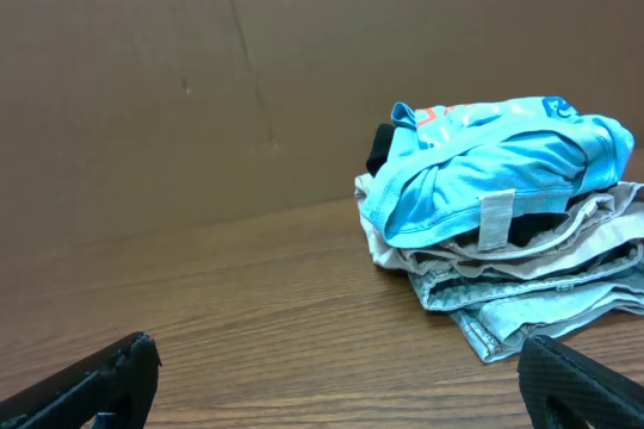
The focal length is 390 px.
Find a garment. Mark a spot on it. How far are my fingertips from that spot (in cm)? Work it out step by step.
Where the fingertips would meet: pixel (336, 354), depth ≈ 9.5 cm
Garment: pixel (490, 162), depth ≈ 30.3 cm
Forward = object depth - fingertip depth = 30.3 - 9.5 = 20.8 cm
Right of the fingertips ≈ 12.0 cm
Down from the fingertips ≈ -7.4 cm
Distance = √(forward² + right² + down²) = √(20.8² + 12.0² + (-7.4)²) = 25.1 cm
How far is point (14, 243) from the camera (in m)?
0.702
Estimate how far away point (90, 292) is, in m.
0.532
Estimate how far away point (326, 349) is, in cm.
34.7
